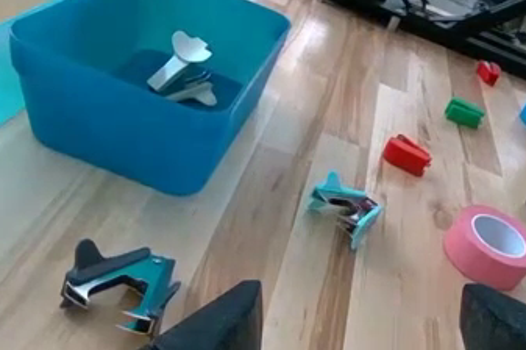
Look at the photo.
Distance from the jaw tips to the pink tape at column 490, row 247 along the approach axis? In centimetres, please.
Around 22.1cm
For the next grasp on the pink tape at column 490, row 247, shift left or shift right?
Right
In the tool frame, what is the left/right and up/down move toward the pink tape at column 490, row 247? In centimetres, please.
10.6cm right, then 7.5cm down
